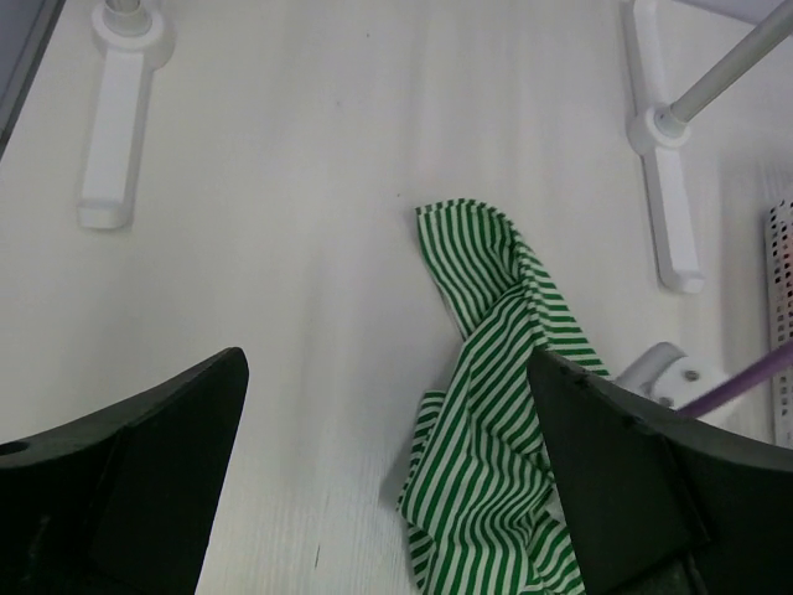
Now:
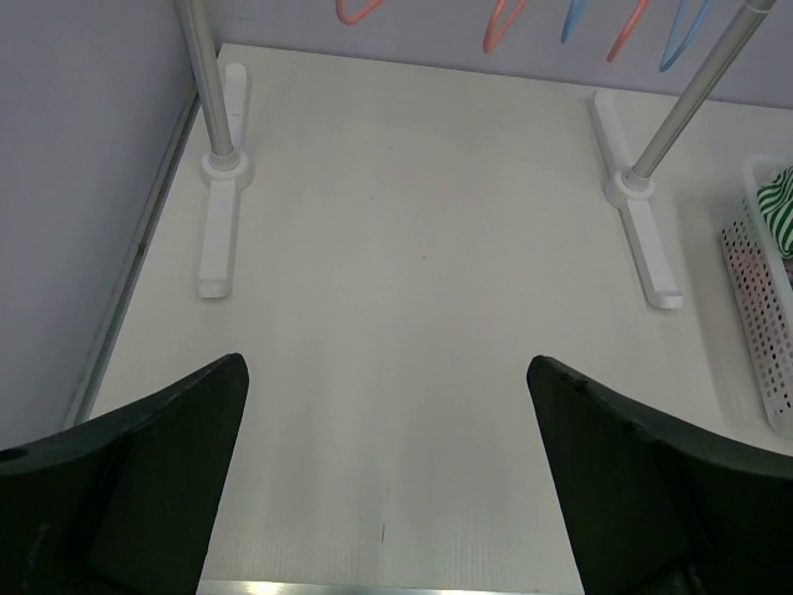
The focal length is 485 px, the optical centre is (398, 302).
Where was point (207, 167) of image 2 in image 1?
[100, 28]
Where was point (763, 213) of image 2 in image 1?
out of view
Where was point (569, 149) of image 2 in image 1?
[593, 69]
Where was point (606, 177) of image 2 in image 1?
[632, 113]
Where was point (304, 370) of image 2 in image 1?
[227, 337]
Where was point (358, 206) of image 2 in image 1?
[318, 113]
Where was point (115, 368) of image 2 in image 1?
out of view
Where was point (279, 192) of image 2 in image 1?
[209, 80]
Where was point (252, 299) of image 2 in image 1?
[160, 232]
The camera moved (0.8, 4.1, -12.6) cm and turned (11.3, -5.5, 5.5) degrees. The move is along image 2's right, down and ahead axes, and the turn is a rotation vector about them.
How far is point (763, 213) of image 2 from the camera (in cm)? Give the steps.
Match in image 1: out of view, so can't triangulate
Depth by eye: about 52.9 cm
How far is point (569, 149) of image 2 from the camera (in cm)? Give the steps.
Match in image 1: (593, 69)
Lens distortion: small
Without the rotation = (593, 69) rotated by (-11.3, 5.5, -5.5) degrees = (614, 152)
Disparity in x = 614 - 569 = 45 px
Pixels from centre = 614 - 398 = 216 px
Depth = (focal length * move right - pixels from centre * move ahead) / disparity = (485 * 0.8 - 216 * (-12.6)) / 45 = (388 - (-2721.6)) / 45 = 3109.6 / 45 = 69.1 cm
